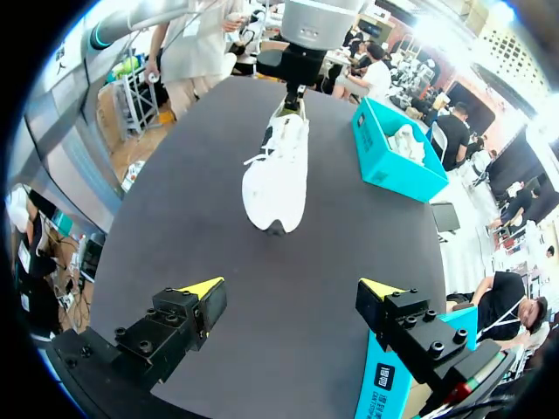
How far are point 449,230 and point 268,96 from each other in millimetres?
1629

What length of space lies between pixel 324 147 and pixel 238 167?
28.4cm

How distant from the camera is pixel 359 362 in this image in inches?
10.98

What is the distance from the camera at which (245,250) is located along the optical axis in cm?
35.3

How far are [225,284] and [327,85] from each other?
9.085 feet

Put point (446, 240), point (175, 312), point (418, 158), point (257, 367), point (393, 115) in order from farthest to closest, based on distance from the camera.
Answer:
point (446, 240), point (393, 115), point (418, 158), point (257, 367), point (175, 312)

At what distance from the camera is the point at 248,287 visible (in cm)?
32.0

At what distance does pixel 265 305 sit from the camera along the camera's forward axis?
31.2 cm

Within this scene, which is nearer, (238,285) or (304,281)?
(238,285)

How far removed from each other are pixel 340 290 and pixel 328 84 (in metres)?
2.718

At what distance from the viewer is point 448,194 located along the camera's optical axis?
4.283ft

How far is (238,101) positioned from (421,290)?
35.53 inches

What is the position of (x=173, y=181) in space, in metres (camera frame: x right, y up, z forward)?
(-0.298, 0.084, 0.386)

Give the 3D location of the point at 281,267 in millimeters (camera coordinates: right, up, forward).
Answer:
(-21, -104, 353)

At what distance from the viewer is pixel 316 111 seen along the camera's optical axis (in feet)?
2.225

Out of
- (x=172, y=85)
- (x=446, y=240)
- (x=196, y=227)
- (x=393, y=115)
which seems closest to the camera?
(x=196, y=227)

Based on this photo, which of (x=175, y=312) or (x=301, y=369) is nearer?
(x=175, y=312)

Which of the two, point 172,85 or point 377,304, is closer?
point 377,304

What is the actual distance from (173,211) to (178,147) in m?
0.222

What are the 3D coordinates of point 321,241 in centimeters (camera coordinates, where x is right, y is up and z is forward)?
(6.5, -5.9, 40.0)

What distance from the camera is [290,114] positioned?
29.5 cm

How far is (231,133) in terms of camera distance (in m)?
0.504

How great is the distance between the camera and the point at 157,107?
150.5cm
